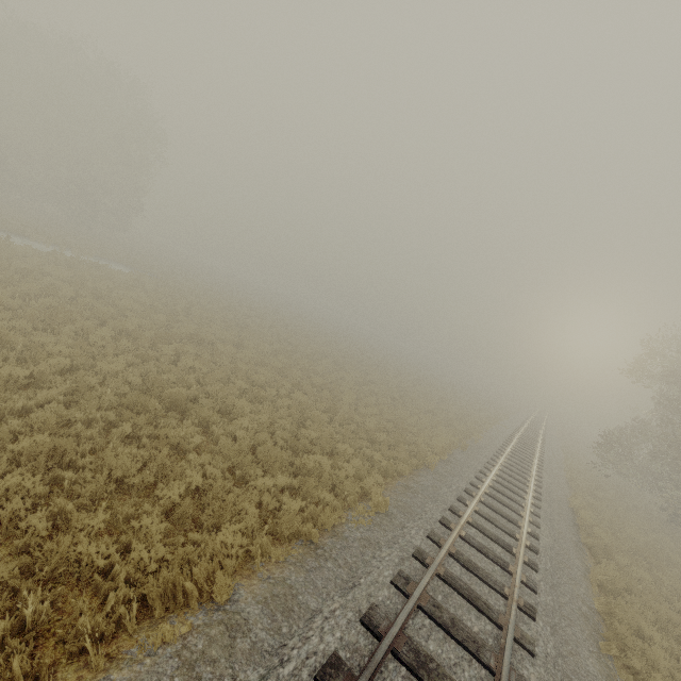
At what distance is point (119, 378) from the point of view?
965 cm

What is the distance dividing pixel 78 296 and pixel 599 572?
22773 mm

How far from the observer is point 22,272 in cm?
1549

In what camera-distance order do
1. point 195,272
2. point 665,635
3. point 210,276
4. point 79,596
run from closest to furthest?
point 79,596, point 665,635, point 195,272, point 210,276

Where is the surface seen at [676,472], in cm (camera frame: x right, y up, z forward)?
(2183, -861, 2214)

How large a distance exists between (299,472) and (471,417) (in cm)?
2096

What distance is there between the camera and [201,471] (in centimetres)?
762

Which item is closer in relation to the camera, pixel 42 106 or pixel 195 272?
pixel 42 106

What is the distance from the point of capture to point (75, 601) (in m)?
4.41

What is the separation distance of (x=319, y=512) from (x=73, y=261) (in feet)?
72.8

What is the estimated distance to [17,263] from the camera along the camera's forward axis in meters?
16.8

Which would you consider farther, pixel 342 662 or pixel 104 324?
pixel 104 324

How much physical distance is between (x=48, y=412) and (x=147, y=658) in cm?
549

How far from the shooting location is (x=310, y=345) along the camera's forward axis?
29.6m

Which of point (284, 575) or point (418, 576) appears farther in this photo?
point (418, 576)

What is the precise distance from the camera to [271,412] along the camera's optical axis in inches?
501

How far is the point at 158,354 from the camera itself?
42.6 feet

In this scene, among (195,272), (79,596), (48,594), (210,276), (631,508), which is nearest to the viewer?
(48,594)

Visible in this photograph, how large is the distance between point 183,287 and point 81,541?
89.7 feet

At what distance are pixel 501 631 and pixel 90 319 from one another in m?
15.7
